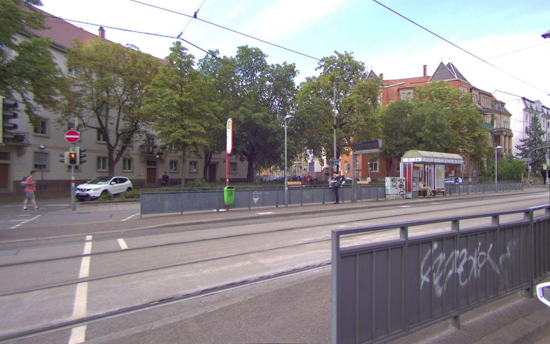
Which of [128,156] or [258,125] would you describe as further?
[128,156]

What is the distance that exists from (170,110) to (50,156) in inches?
620

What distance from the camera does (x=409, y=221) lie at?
9091mm

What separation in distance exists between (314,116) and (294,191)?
16329mm

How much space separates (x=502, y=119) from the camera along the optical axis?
5845 centimetres

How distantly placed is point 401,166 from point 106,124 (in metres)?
30.8

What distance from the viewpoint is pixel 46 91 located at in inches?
665

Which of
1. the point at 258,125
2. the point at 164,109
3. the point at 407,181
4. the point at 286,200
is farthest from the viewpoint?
the point at 258,125

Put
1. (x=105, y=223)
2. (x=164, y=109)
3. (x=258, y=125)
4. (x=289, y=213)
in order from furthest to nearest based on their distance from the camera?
(x=258, y=125) → (x=164, y=109) → (x=289, y=213) → (x=105, y=223)

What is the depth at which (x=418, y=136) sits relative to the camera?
36901 mm

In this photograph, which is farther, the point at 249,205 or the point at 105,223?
the point at 249,205

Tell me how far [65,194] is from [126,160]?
41.1 ft

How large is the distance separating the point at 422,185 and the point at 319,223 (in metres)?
13.1

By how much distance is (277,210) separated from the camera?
1055 cm

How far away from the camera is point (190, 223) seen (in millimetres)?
8542

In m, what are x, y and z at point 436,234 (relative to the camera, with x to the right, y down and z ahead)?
(4.01, 1.47, 7.09)

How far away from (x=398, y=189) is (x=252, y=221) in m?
11.8

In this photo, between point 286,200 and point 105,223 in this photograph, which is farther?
point 286,200

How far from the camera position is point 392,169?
166ft

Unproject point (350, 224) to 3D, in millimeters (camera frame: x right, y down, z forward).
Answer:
(2201, 1458, 8499)

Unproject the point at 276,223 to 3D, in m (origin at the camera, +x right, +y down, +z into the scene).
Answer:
(-0.03, 1.46, 8.73)

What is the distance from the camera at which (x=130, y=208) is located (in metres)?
13.5

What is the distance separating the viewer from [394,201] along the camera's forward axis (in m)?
14.5
